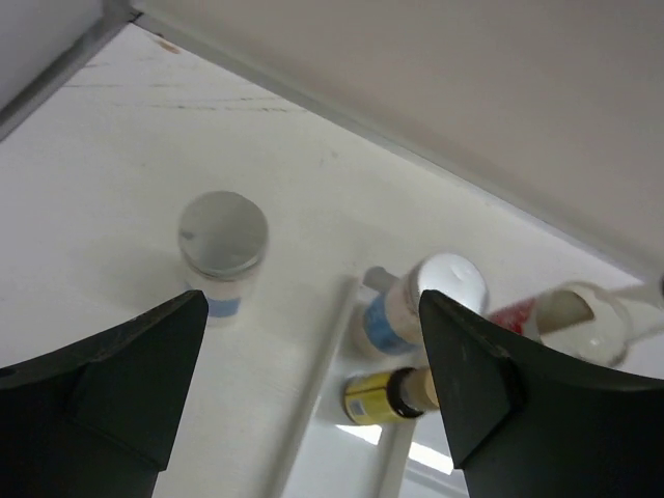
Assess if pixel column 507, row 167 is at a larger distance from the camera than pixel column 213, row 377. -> Yes.
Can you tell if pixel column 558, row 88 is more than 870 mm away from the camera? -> No.
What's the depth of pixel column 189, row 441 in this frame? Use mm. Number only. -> 338
